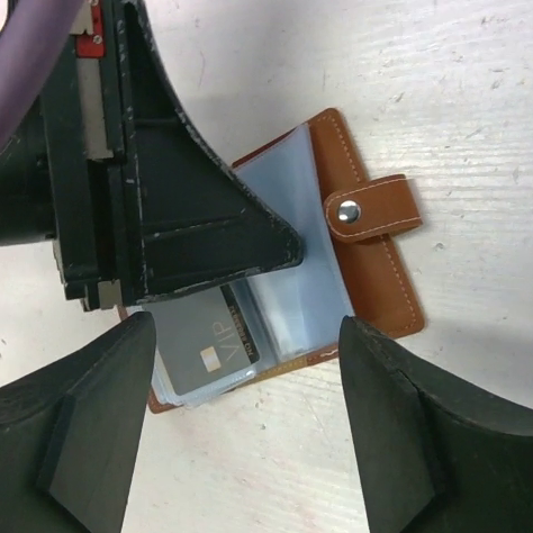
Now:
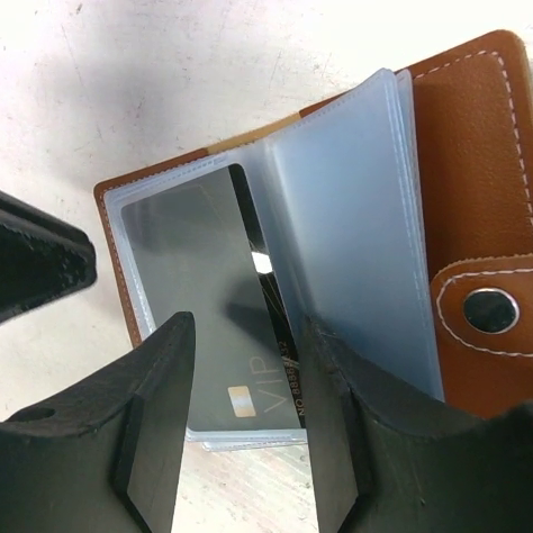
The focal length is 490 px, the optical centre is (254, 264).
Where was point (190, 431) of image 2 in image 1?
[175, 396]
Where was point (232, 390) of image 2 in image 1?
[203, 353]
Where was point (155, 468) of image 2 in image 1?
on the gripper
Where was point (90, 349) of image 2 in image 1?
hidden
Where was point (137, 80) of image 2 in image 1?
hidden
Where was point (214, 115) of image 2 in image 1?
hidden
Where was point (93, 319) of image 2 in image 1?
hidden
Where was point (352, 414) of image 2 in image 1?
on the gripper
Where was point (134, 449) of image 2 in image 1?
on the gripper
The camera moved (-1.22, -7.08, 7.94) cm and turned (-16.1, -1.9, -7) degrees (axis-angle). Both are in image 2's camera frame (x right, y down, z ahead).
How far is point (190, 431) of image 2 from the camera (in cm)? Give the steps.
Same point in image 1: (175, 396)
Lens distortion: small
Corrected for the turn = (175, 396) rotated by (16.1, 1.9, 7) degrees = (187, 246)
Shift in y = 246 - 431 = -185 px
Pixels from centre = 246 - 264 = -18 px
Depth = (focal length · move down - pixels from centre · move ahead) / shift = (490 · (-7.08) - (-18) · 7.94) / (-185) = (-3469.2 - (-142.92)) / (-185) = -3326.28 / (-185) = 18.0 cm
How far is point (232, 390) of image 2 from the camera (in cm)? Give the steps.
Same point in image 1: (203, 353)
Lens distortion: small
Corrected for the turn = (203, 353) rotated by (16.1, 1.9, 7) degrees = (218, 209)
Shift in y = 209 - 390 = -181 px
Pixels from centre = 209 - 264 = -55 px
Depth = (focal length · move down - pixels from centre · move ahead) / shift = (490 · (-7.08) - (-55) · 7.94) / (-181) = (-3469.2 - (-436.7)) / (-181) = -3032.5 / (-181) = 16.8 cm
